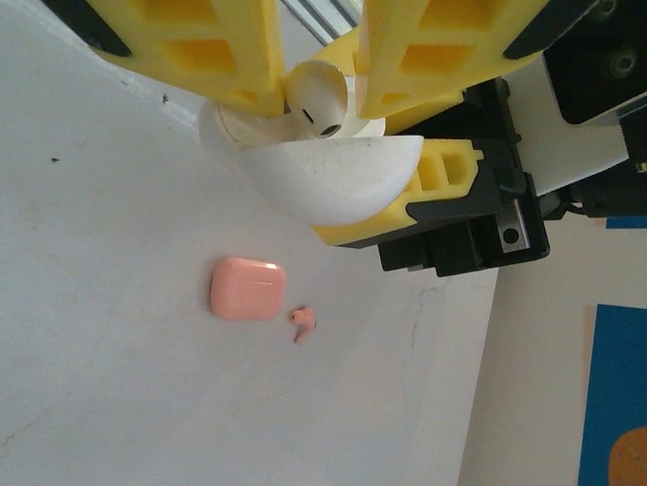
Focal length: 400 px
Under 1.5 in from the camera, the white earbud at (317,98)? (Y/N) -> N
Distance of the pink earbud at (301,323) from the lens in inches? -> Along the camera's viewing axis, the pink earbud at (301,323) is 13 in out.
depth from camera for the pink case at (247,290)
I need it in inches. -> The pink case at (247,290) has a depth from the camera of 11 in.
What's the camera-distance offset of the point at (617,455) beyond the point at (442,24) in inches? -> The additional distance from the camera to the point at (617,455), beyond the point at (442,24), is 18 in.
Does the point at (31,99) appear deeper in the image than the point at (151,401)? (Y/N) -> N
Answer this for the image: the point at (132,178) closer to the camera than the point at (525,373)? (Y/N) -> Y
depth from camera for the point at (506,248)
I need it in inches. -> The photo places the point at (506,248) at a depth of 7 in.
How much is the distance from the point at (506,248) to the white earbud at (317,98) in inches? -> The straight-line distance between the point at (506,248) and the white earbud at (317,98) is 5 in.
